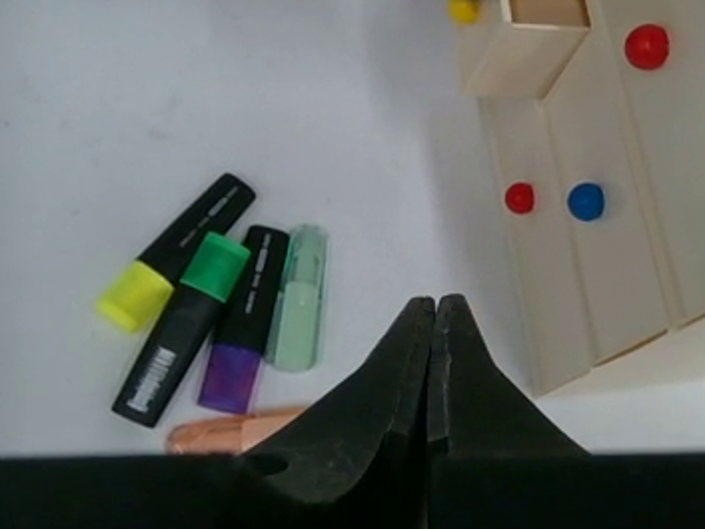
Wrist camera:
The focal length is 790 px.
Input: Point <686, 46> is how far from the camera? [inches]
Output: around 11.4 inches
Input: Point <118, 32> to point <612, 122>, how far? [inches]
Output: around 12.2 inches
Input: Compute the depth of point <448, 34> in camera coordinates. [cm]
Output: around 53.7 centimetres
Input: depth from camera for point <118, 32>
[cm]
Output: around 50.0 centimetres
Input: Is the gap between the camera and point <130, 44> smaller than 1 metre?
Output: yes
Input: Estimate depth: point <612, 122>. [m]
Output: around 0.351 metres
